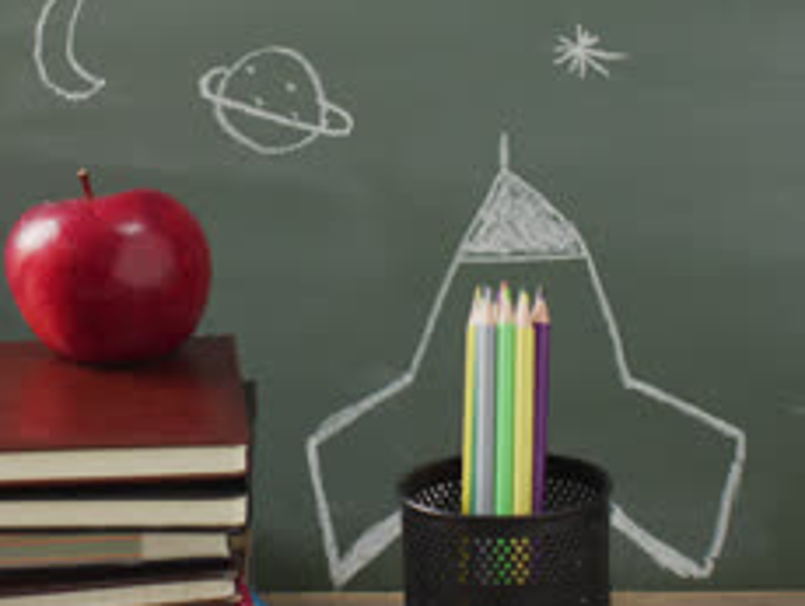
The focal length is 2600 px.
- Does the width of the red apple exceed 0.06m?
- Yes
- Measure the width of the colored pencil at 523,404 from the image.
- ~0.006m
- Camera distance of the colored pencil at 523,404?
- ~0.937m
